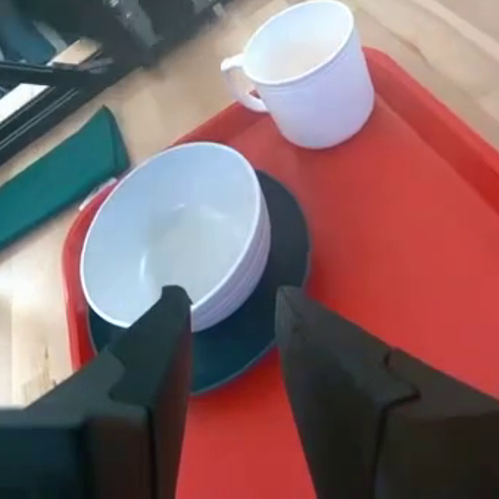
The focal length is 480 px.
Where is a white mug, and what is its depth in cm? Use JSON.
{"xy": [306, 72], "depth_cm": 33.8}
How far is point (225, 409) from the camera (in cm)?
33.4
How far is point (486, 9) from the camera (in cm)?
39.7
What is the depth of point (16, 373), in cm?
46.7
